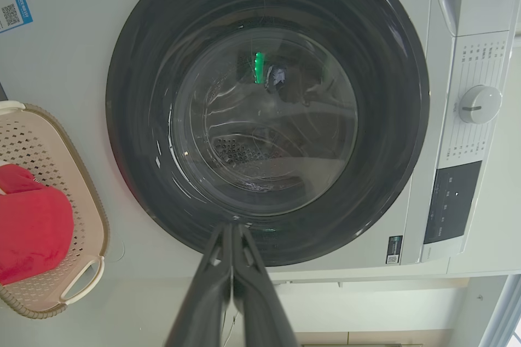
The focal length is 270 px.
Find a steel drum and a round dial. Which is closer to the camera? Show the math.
Steel drum: at (240, 151), depth ≈ 47.6 cm
Round dial: at (480, 104), depth ≈ 39.9 cm
Compare the depths: 39.9 < 47.6
Answer: round dial
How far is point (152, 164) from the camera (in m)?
0.44
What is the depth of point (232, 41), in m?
0.39
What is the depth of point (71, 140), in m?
0.43
